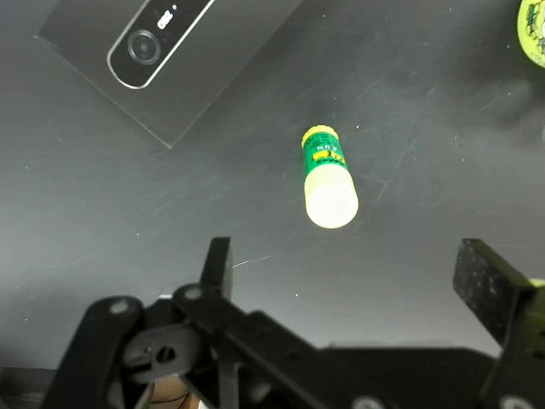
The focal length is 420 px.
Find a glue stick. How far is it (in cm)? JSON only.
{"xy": [330, 195], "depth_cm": 24.3}
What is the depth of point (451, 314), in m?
0.43
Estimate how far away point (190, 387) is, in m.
0.11
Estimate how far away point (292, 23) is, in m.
0.31
